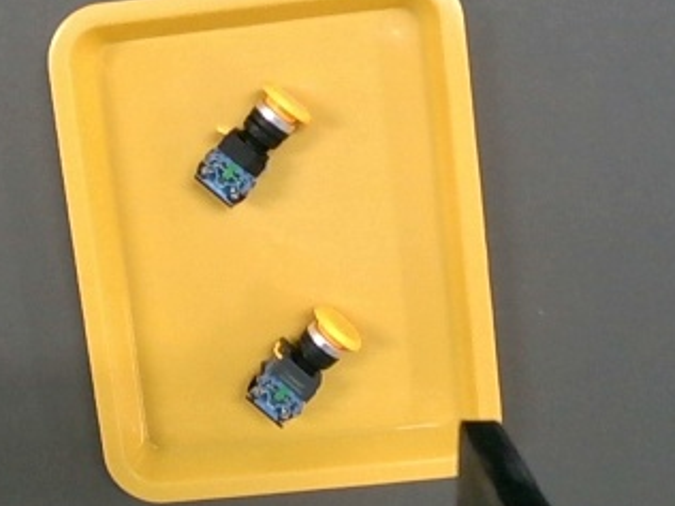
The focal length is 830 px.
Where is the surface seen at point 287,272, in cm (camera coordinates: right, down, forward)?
(-3.5, 1.2, 56.7)

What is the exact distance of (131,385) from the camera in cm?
57.0

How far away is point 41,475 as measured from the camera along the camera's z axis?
1.944 feet

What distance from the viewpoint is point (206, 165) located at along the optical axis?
52.1 centimetres

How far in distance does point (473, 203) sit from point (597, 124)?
101 mm

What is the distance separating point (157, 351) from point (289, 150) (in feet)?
0.548

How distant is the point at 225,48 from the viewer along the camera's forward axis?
0.533m

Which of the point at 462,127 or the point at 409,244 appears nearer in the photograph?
the point at 462,127

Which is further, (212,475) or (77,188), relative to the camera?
(212,475)

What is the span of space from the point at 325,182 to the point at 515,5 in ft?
0.557

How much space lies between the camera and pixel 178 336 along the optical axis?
22.56 inches

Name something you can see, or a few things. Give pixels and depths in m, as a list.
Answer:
- yellow tray [90, 287]: 0.535 m

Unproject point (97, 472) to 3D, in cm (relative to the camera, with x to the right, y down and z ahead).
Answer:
(-17.2, 15.6, 59.4)

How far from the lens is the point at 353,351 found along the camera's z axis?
0.580m

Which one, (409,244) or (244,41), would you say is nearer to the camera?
(244,41)

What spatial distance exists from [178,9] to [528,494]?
43.6 centimetres

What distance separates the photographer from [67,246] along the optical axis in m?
0.560

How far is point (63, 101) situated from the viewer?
509 millimetres
